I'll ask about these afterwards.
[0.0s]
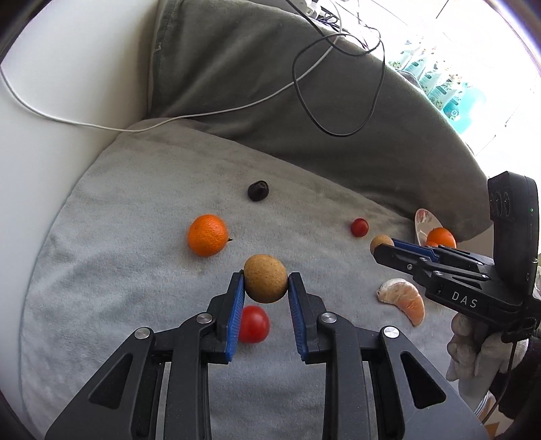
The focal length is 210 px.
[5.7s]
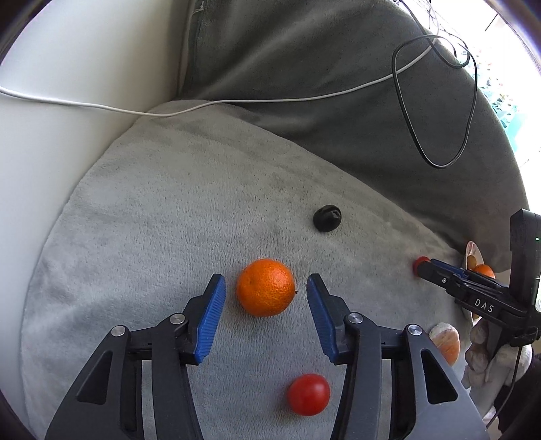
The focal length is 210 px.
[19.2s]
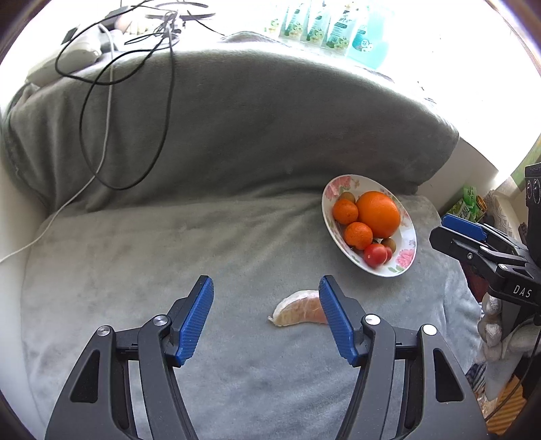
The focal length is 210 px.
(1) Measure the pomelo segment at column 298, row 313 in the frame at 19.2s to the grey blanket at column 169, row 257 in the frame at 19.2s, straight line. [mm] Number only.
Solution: 161
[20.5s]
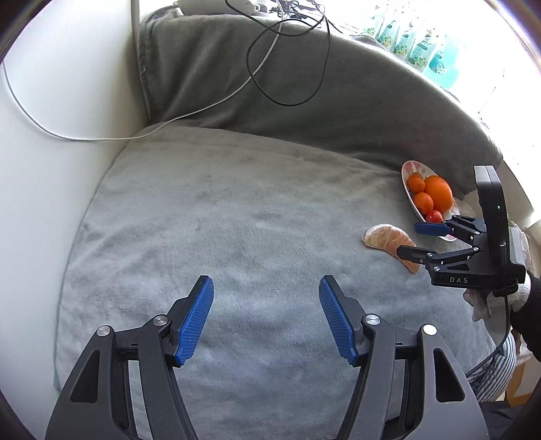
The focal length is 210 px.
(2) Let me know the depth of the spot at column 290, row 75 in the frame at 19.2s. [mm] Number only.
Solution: 179
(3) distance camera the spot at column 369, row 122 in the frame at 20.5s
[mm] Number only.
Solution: 301
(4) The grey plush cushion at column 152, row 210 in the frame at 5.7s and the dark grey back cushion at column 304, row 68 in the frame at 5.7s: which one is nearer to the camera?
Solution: grey plush cushion
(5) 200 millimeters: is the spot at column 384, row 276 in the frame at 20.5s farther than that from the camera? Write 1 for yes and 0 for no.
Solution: 1
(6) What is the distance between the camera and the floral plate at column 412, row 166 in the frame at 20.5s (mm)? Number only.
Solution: 333
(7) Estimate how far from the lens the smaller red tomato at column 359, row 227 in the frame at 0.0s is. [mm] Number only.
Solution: 256
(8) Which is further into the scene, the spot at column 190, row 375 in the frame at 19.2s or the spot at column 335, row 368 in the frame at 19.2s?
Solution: spot at column 335, row 368 in the frame at 19.2s
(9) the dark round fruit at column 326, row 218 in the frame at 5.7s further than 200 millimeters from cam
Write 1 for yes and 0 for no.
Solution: 0
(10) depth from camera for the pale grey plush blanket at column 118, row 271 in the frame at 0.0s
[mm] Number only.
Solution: 148
